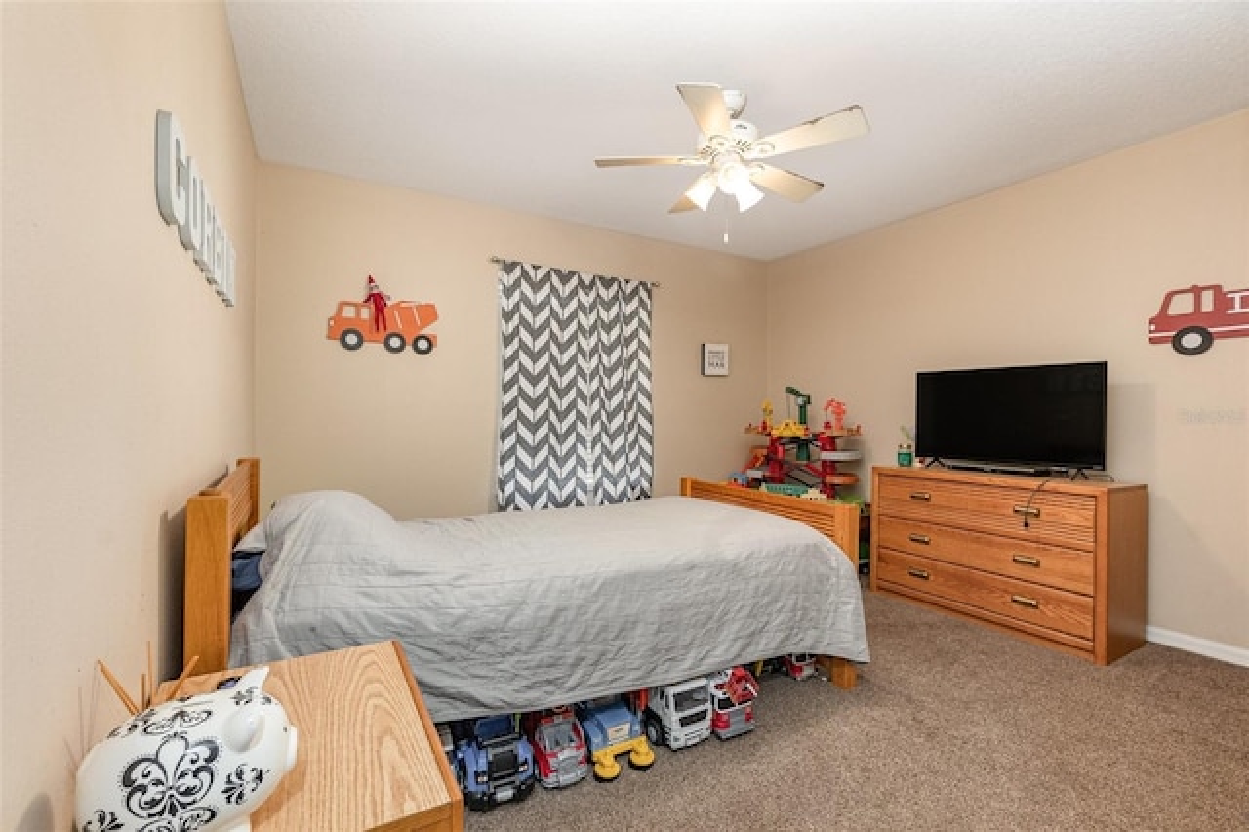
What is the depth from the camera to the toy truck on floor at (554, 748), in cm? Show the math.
Opposite edges: (550, 709), (567, 787)
True span across the view: about 25.0 cm
Span in the image = sqrt((567 - 550)^2 + (787 - 709)^2) = 80 px
Focal length: about 560 px
Depth = focal length * true span / span in the image = 560 * 25.0 / 80 = 175.0 cm
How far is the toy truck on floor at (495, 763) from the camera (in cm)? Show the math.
Opposite edges: (491, 716), (491, 809)
True span across the view: about 27.6 cm
Span in the image = 809 - 716 = 93 px
Depth = focal length * true span / span in the image = 560 * 27.6 / 93 = 166.2 cm
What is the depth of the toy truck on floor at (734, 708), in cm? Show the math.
Opposite edges: (733, 667), (736, 737)
True span across the view: about 24.7 cm
Span in the image = sqrt((736 - 733)^2 + (737 - 667)^2) = 70 px
Depth = focal length * true span / span in the image = 560 * 24.7 / 70 = 197.6 cm
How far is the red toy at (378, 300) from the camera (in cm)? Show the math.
Opposite edges: (368, 274), (383, 332)
True span across the view: about 34.1 cm
Span in the image = sqrt((383 - 368)^2 + (332 - 274)^2) = 60 px
Depth = focal length * true span / span in the image = 560 * 34.1 / 60 = 318.3 cm
